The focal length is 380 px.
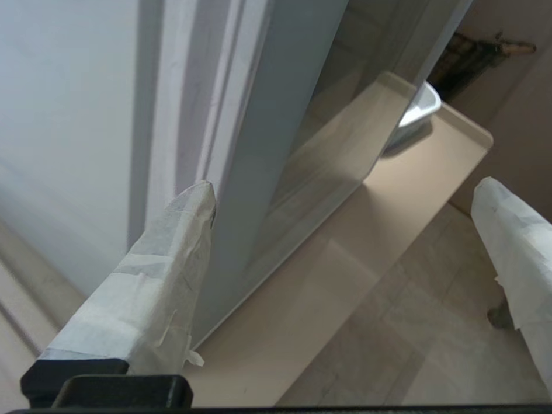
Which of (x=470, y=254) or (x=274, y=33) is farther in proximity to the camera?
(x=470, y=254)

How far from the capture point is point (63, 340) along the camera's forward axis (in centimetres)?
8.8

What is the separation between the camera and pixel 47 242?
311 mm

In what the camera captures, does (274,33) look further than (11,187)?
No

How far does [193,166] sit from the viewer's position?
167mm

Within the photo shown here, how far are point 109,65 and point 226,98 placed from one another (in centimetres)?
5.4

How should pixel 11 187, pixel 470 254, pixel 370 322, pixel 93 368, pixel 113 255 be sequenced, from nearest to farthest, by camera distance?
pixel 93 368, pixel 113 255, pixel 11 187, pixel 370 322, pixel 470 254

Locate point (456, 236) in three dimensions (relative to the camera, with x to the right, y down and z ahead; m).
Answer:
(1.056, 0.171, 2.137)

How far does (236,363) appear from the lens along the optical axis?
0.328m

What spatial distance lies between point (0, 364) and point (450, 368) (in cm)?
167.2

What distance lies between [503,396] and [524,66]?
146.1cm

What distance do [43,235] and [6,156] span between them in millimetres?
67

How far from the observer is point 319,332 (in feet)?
1.222

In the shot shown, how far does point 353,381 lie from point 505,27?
159.6 centimetres

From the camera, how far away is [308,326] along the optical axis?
0.373 metres

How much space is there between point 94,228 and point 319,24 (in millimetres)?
183

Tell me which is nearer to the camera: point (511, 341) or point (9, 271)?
point (9, 271)

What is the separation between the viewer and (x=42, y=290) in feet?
1.039

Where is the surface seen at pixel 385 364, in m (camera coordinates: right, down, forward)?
(0.429, 0.620, 1.446)

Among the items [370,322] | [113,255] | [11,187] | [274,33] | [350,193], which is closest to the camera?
[274,33]

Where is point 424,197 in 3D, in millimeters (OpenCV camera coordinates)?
(242, -16, 603)

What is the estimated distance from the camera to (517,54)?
155.5 centimetres

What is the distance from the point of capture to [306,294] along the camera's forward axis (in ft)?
1.313
